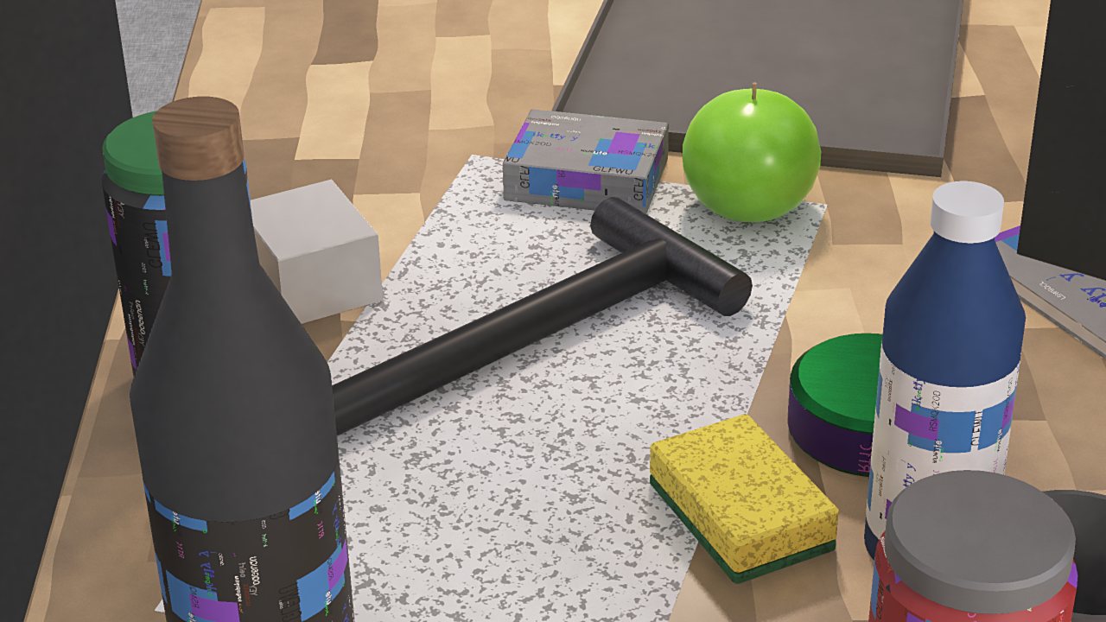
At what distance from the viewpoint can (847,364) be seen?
3.356ft

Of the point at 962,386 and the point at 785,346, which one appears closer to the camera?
the point at 962,386

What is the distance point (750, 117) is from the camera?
45.81 inches

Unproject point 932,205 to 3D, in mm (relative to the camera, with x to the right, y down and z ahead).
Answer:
(162, -45, 854)

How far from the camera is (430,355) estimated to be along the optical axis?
105.3 cm

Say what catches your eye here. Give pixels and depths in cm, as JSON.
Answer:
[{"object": "hammer", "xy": [549, 312], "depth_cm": 109.2}, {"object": "box", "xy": [585, 160], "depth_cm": 121.8}]

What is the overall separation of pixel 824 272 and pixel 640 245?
110mm

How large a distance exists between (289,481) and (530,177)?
0.501 meters

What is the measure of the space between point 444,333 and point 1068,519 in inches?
17.63

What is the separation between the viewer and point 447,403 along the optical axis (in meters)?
1.058

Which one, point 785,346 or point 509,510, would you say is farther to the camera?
point 785,346

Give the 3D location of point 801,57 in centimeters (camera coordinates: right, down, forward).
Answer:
(17.2, -17.6, 138.3)

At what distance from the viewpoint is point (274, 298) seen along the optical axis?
734 mm

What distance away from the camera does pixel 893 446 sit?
90.4 centimetres

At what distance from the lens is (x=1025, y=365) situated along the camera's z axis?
1.079m

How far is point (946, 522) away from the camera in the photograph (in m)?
0.750

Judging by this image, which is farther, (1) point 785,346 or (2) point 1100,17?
(1) point 785,346

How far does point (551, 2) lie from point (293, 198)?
0.389 meters
